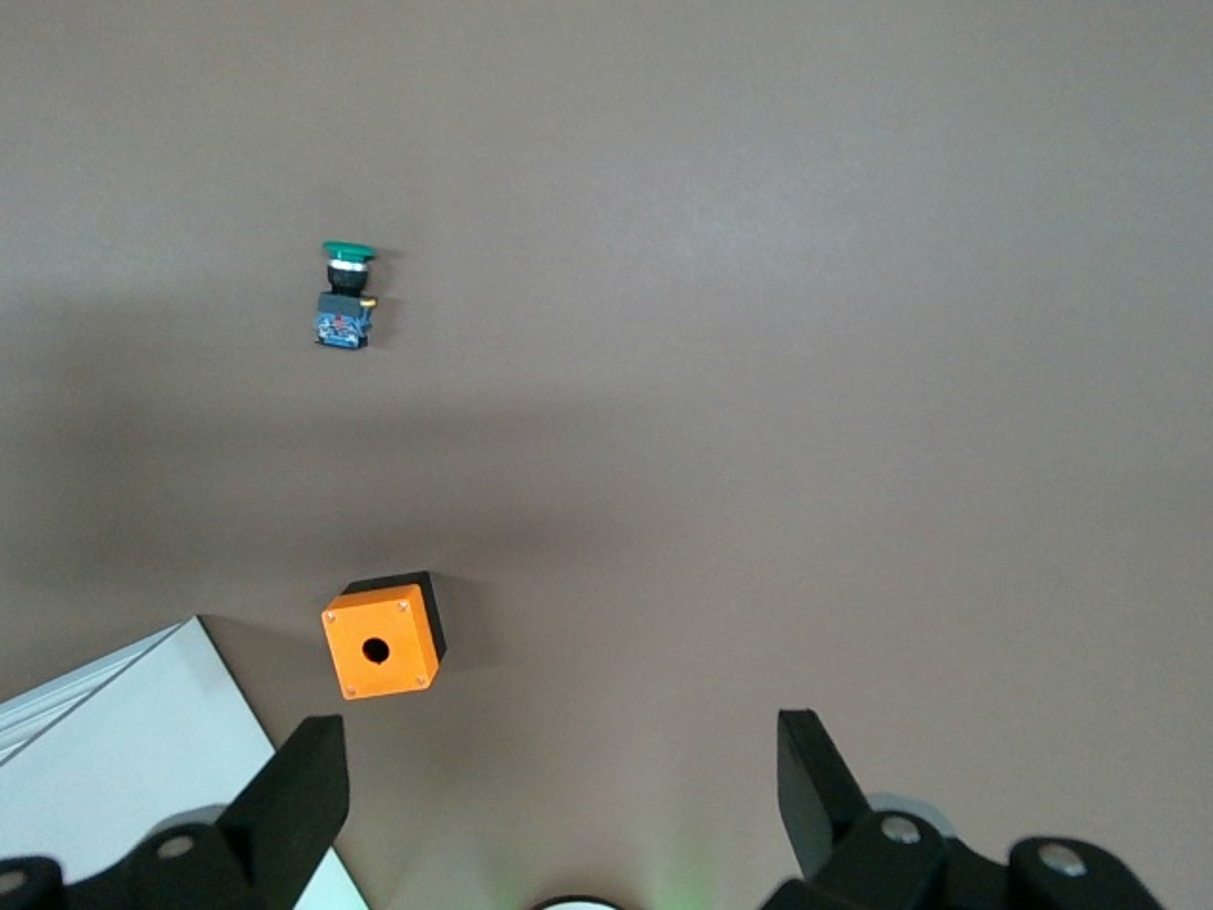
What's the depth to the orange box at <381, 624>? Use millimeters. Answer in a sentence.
From where the picture was taken, the orange box at <381, 624> is about 575 millimeters away.

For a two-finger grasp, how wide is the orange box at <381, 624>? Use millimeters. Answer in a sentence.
From the image, the width of the orange box at <381, 624> is estimated at 90 millimeters.

